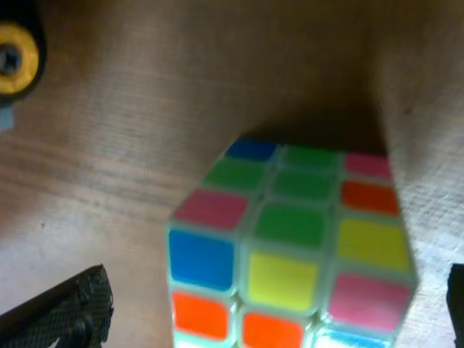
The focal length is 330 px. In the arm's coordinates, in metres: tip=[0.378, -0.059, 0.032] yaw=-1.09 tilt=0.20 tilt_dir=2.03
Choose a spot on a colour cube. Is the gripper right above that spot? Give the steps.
Colour cube: pixel (292, 271)
Spot straight below the gripper: (269, 284)
Offset right in the image ≈ 0.008 m
Offset up in the image ≈ 0.020 m
Image right, in the arm's axes = (cos(yaw), sin(yaw)) = (cos(-1.09), sin(-1.09)) = (0.462, -0.887)
Image up, in the arm's axes = (-sin(yaw), cos(yaw)) = (0.887, 0.462)
Move = offset right · image right + offset up · image up = 0.008 · (0.462, -0.887) + 0.020 · (0.887, 0.462) = (0.021, 0.002) m
Target = tip + move = (0.378, -0.059) + (0.021, 0.002) = (0.399, -0.057) m
Distance to move = √(0.021² + 0.002²) = 0.021 m
Lined up (within 0.02 m)? 0.021 ≥ 0.02, so no
